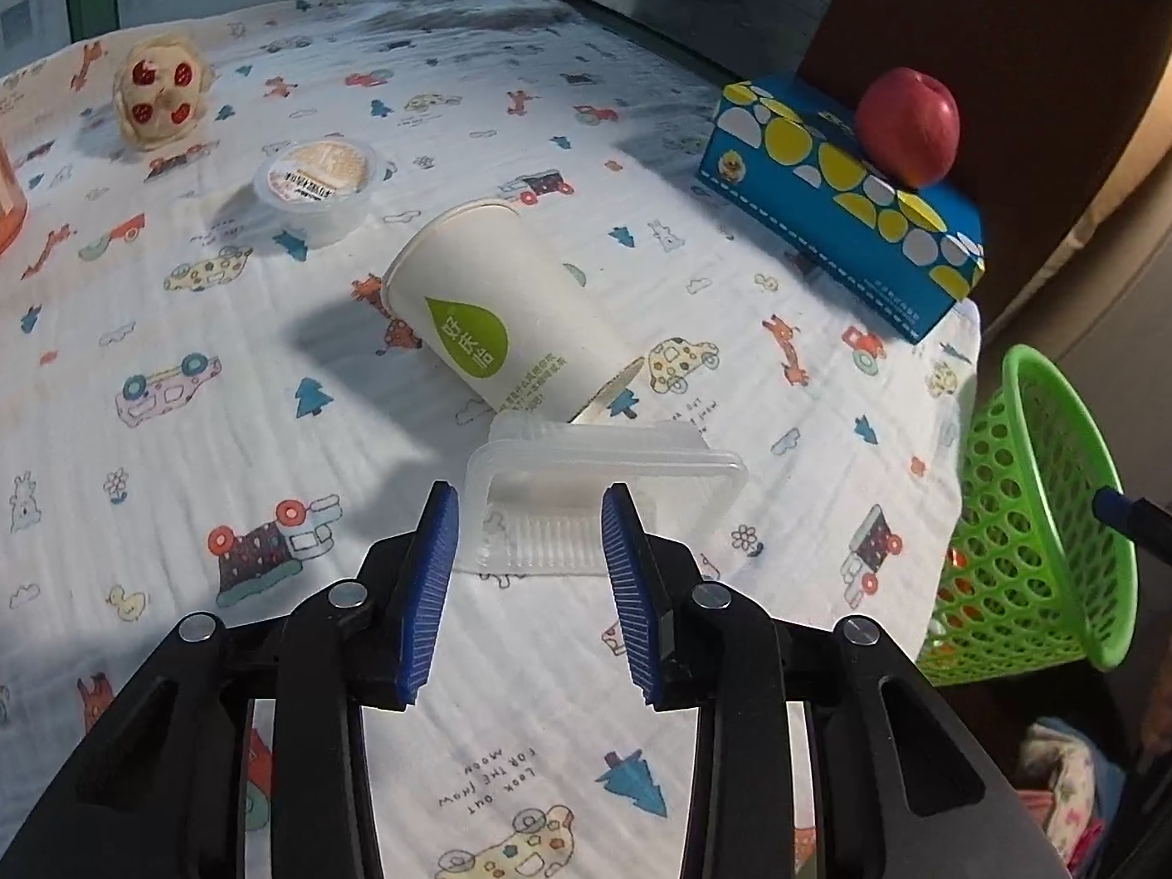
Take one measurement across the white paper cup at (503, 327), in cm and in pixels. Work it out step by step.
True span ≈ 5.5 cm
Endpoints: (458, 373), (564, 267)
Span in pixels = √((564 - 458)² + (373 - 267)²) = 150 px
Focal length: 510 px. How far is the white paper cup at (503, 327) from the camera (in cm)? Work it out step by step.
Distance = focal length · true span / span in pixels = 510 · 5.5 / 150 = 18.7 cm
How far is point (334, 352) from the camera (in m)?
0.21
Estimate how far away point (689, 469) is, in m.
0.14
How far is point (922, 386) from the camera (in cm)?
27.3
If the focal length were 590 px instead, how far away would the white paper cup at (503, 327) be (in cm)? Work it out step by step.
Distance = focal length · true span / span in pixels = 590 · 5.5 / 150 = 21.6 cm
